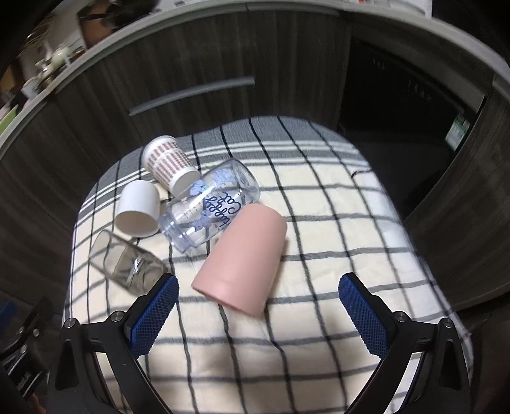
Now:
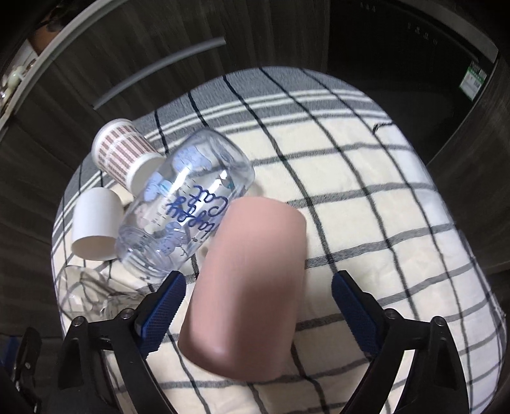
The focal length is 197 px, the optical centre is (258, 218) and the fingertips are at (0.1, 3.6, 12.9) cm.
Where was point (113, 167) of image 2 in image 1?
[161, 170]
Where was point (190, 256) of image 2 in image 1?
[206, 240]
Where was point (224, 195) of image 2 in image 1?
[239, 201]
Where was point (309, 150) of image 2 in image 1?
[300, 185]
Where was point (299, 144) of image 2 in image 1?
[294, 180]
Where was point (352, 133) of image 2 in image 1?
[335, 177]
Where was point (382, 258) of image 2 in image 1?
[341, 263]
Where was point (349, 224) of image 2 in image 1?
[319, 237]
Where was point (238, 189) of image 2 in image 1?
[247, 202]
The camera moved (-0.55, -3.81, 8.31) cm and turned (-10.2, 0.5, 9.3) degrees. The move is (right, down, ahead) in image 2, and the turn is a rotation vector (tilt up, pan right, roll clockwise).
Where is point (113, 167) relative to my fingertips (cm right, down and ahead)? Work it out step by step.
In image 1: (161, 170)
Lens distortion: too large to triangulate
Estimated depth: about 16.3 cm
Right of the camera: about -15.5 cm
Down from the camera: about -5.5 cm
Offset = (right, down, depth) - fingertips = (-15.5, -5.5, 16.3) - (0.1, 3.6, 12.9) = (-15.6, -9.1, 3.4) cm
Between the fingers? no
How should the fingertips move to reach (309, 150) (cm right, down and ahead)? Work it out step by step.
In image 1: (300, 185)
Lens distortion: too large to triangulate
Estimated depth: about 19.4 cm
Right of the camera: about 5.4 cm
Down from the camera: about -7.2 cm
Offset = (right, down, depth) - fingertips = (5.4, -7.2, 19.4) - (0.1, 3.6, 12.9) = (5.3, -10.8, 6.5) cm
Between the fingers? no
